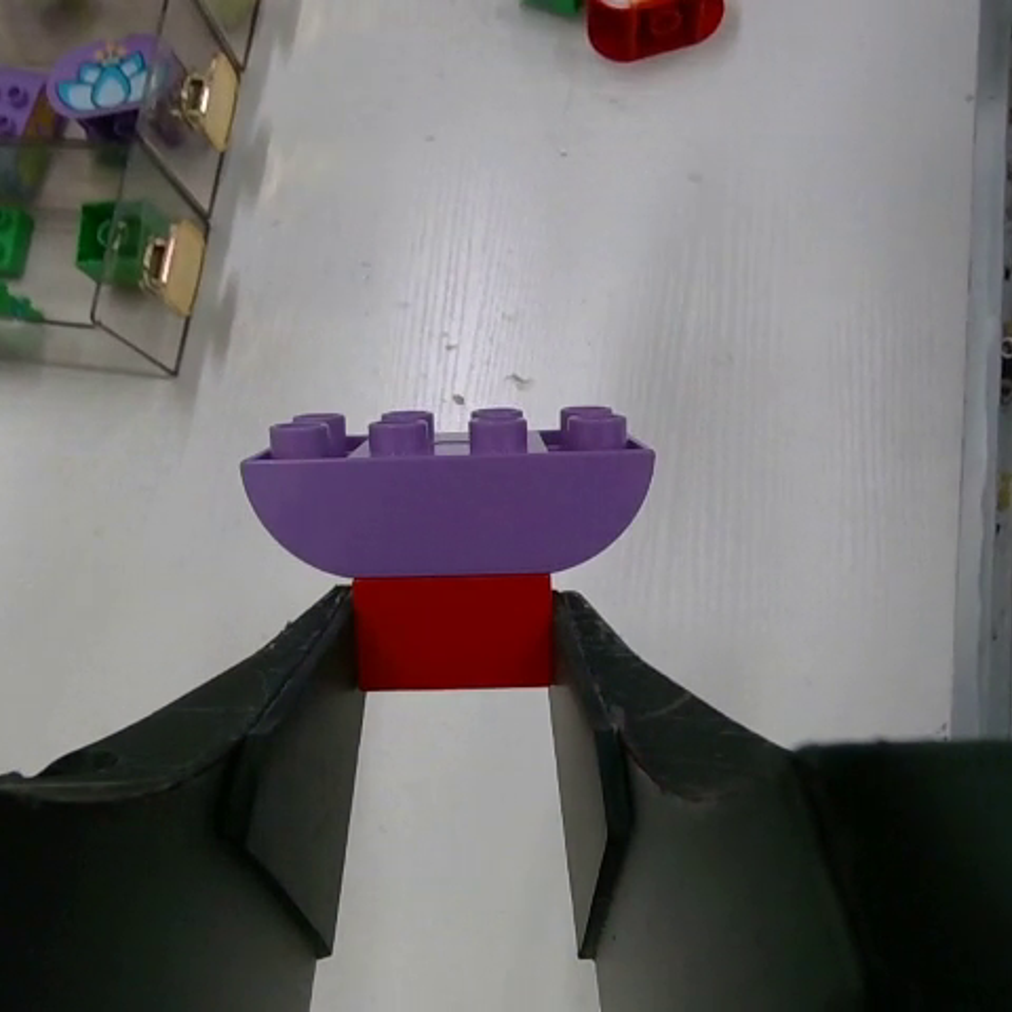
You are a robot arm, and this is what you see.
Operator: Do you think the purple lego seen at (496,496) is narrow enough for the gripper fingers if they open to 1 cm? Answer yes or no.
Robot: no
Operator: Toward the purple lego seen at (496,496): must the green brick seen at (117,232) shift left or right in the frame?
Robot: right
Operator: Toward the purple lego seen at (496,496), does the green brick seen at (117,232) need to move up or down in the image?
Robot: down
Operator: quick depth q: does the green brick seen at (117,232) need to go farther from the cam or closer to the cam to get to the purple lego seen at (496,496)?
Robot: closer
